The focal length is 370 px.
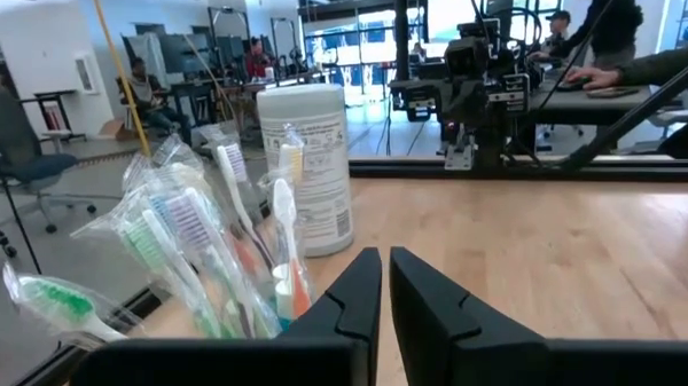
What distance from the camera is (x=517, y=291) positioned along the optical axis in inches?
14.95

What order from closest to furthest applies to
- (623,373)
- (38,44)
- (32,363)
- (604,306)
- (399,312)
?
(623,373) → (399,312) → (604,306) → (32,363) → (38,44)

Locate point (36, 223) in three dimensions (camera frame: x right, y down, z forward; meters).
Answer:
(-2.520, 0.254, 3.026)

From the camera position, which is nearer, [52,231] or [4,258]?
[4,258]

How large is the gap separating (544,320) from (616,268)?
13.5 centimetres

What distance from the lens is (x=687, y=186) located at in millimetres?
585

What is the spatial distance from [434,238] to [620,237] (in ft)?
0.753

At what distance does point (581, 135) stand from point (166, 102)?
4.452 m

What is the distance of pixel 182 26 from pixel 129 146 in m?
1.859

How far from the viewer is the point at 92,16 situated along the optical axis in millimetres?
5146

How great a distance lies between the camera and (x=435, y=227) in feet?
1.756

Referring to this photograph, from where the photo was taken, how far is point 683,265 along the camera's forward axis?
0.391m

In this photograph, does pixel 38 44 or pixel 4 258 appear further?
pixel 38 44

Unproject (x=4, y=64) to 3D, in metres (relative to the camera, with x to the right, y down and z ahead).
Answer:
(-4.528, -1.710, 4.949)

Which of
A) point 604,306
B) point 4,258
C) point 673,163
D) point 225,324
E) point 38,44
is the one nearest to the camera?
point 225,324

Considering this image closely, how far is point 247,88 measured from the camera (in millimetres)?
4626

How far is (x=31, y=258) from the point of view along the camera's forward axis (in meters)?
2.446

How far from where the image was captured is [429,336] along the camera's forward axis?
7.0 cm

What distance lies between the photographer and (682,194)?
1.834 feet

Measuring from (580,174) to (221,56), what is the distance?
15.312 feet

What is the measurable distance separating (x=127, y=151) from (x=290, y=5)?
2.998 m

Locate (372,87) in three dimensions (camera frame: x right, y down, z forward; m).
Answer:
(0.376, -1.412, 4.981)

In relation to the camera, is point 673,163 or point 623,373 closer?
point 623,373
